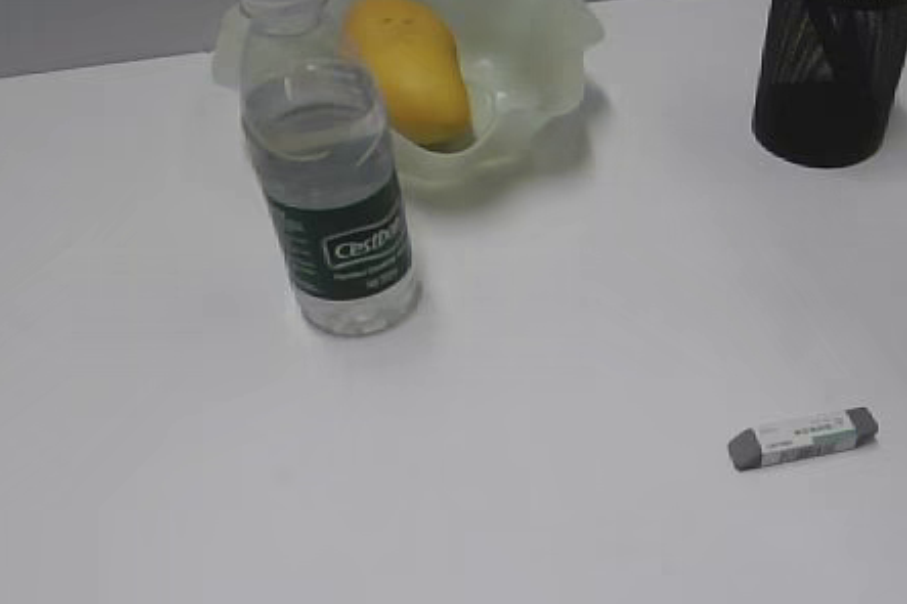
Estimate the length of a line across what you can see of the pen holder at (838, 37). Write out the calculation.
True span: about 7.4 cm
Opposite edges: (762, 59), (897, 81)
Span in the image = sqrt((897 - 762)^2 + (81 - 59)^2) = 137 px
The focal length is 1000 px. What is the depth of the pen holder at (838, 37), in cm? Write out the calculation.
Depth = focal length * true span / span in the image = 1000 * 7.4 / 137 = 54.0 cm
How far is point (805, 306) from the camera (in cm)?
50.3
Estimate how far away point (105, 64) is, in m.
0.635
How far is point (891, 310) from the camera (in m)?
0.502
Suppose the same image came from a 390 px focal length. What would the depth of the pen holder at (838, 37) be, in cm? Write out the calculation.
Depth = focal length * true span / span in the image = 390 * 7.4 / 137 = 21.1 cm
